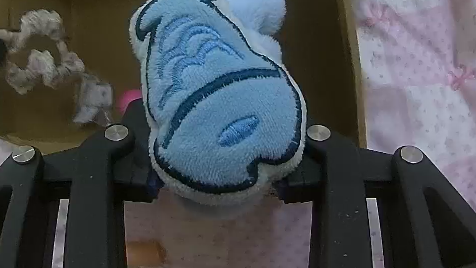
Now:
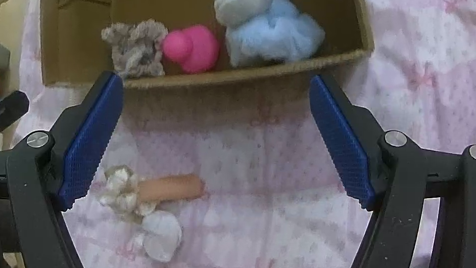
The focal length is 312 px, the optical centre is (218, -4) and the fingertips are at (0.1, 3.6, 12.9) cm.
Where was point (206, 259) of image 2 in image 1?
out of view
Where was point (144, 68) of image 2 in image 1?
[102, 119]
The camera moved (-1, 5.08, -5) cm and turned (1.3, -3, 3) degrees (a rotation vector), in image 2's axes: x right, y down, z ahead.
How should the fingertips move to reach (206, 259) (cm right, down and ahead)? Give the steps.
Match in image 1: out of view, so can't triangulate
Depth by eye ≈ 17.7 cm
Right of the camera ≈ -0.9 cm
Down from the camera ≈ 20.2 cm
Offset = (right, down, depth) - fingertips = (-0.9, 20.2, 17.7) - (0.1, 3.6, 12.9) = (-1.0, 16.6, 4.8) cm
Between the fingers? no
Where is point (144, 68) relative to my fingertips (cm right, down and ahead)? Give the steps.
Match in image 1: (102, 119)
Lens distortion: too large to triangulate
Depth by eye ≈ 30.5 cm
Right of the camera ≈ -7.6 cm
Down from the camera ≈ 7.2 cm
Offset = (right, down, depth) - fingertips = (-7.6, 7.2, 30.5) - (0.1, 3.6, 12.9) = (-7.7, 3.6, 17.6) cm
Between the fingers? no
